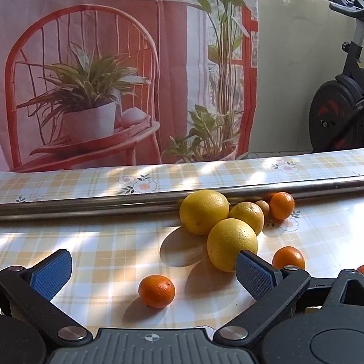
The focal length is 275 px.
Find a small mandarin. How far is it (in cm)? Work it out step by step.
Location: (157, 290)
Endpoints: (138, 285), (174, 297)
Span in the image = √((174 - 138)² + (297 - 285)²) = 38 px
Real span ≈ 3.5 cm
Distance = focal length × real span / span in the image = 275 × 3.5 / 38 = 25.3 cm
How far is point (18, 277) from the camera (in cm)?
9.2
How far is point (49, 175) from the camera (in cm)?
48.7
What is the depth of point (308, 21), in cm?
108.2
